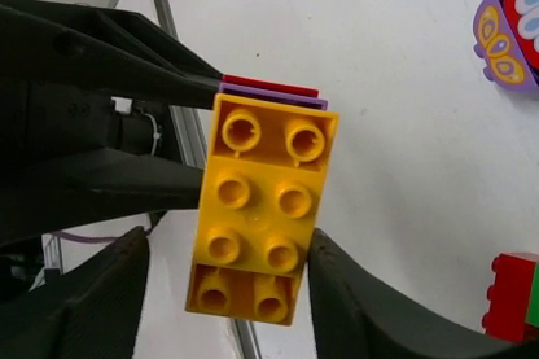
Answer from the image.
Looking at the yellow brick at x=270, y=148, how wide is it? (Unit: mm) around 31 millimeters
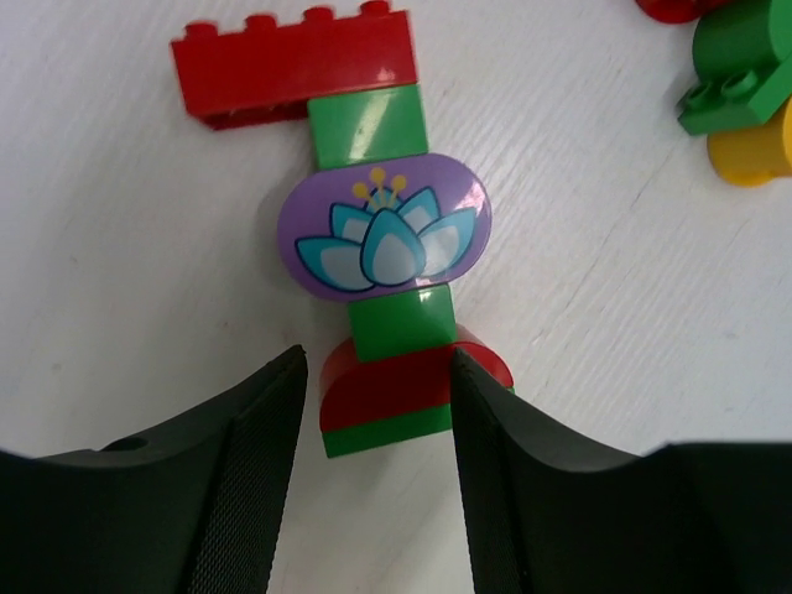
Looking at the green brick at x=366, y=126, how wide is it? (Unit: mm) around 19 millimeters
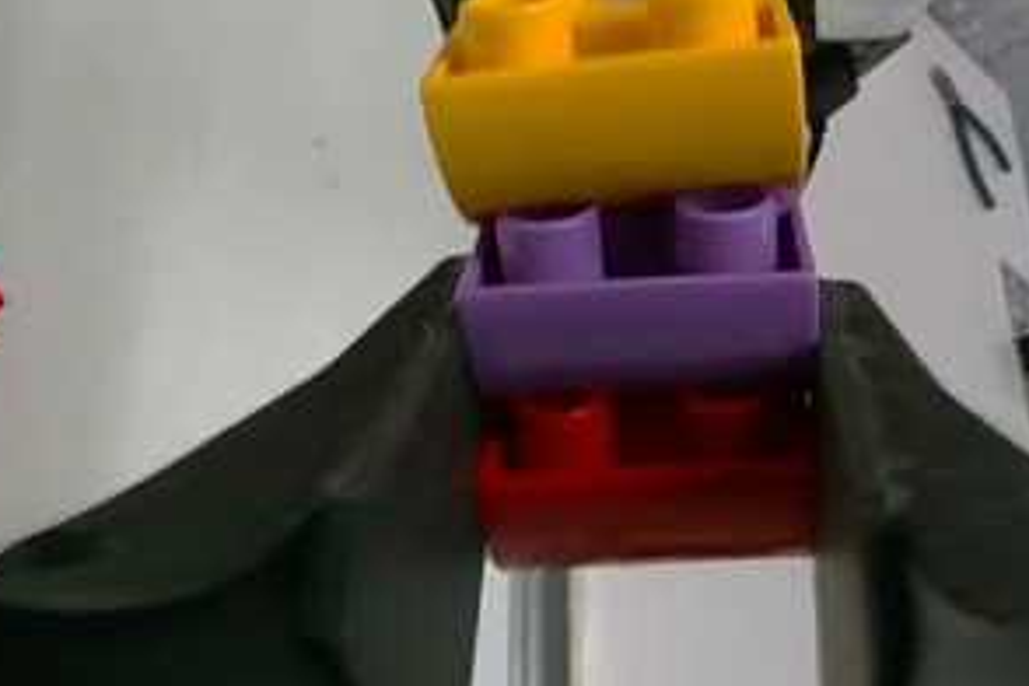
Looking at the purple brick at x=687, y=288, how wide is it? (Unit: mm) around 16 millimeters
